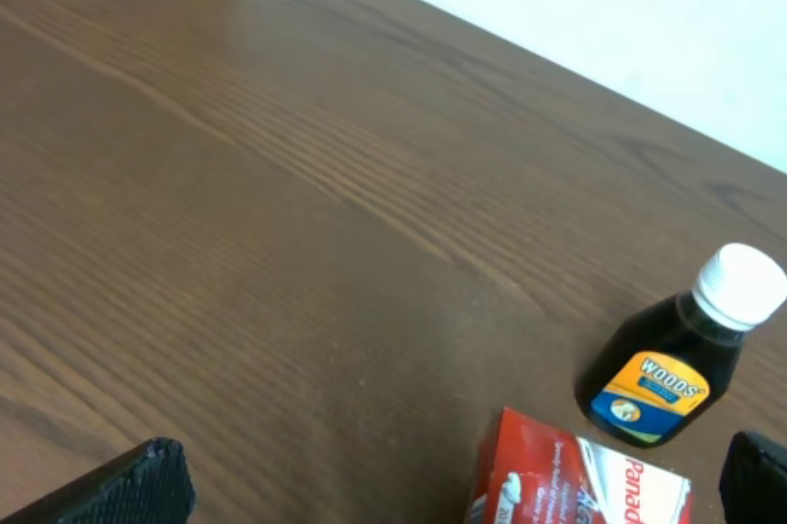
Q1. If this photo were rotated a quarter turn clockwise, which part would the bottle @ (656, 379) end up in, top or bottom?
a. top
b. bottom
A1. b

Q2. Suppose a toy car drives from the bottle @ (656, 379) straight to the photo's right side. Does it have to cross the middle of the photo?
a. yes
b. no
A2. b

Q3. Which way should the white cap @ (741, 290) be pushed to move it toward the nearest side edge of the photo, right or left?
a. right
b. left
A3. a

